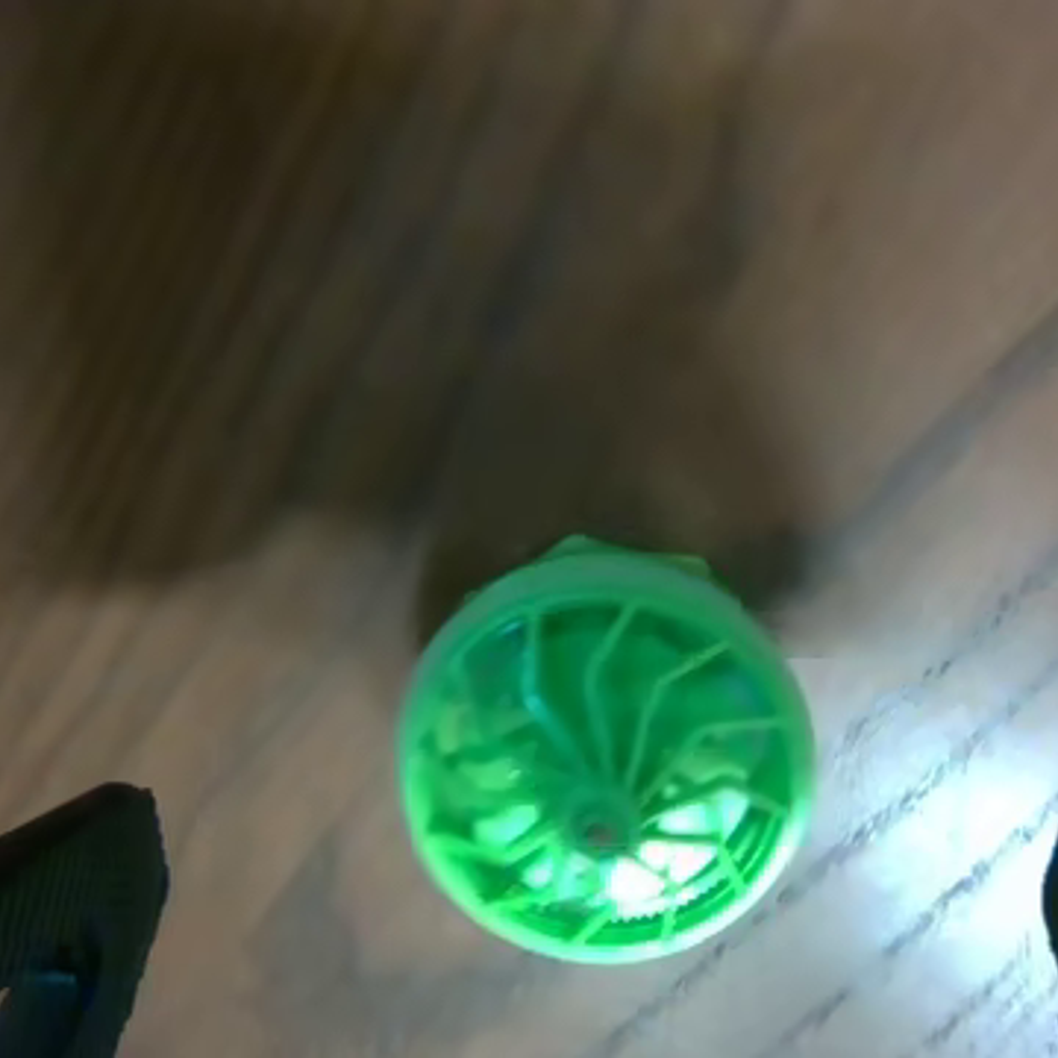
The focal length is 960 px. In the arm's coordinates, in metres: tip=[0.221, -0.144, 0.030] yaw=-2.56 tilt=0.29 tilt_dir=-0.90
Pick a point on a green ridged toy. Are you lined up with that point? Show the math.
Green ridged toy: pixel (603, 736)
Spot straight below the gripper: (594, 795)
Error right in the picture ≈ 0.001 m
Error up in the picture ≈ 0.007 m
Picture right, in the arm's axes = (cos(yaw), sin(yaw)) = (cos(-2.56), sin(-2.56)) = (-0.836, -0.549)
Picture up, in the arm's axes = (-sin(yaw), cos(yaw)) = (0.549, -0.836)
Move = error right * picture right + error up * picture up = 0.001 * (-0.836, -0.549) + 0.007 * (0.549, -0.836) = (0.003, -0.006) m
Target = tip + move = (0.221, -0.144) + (0.003, -0.006) = (0.224, -0.150) m
Distance to move = sqrt(0.003^2 + (-0.006)^2) = 0.007 m
Lined up (within 0.02 m)? 0.007 < 0.02, so yes
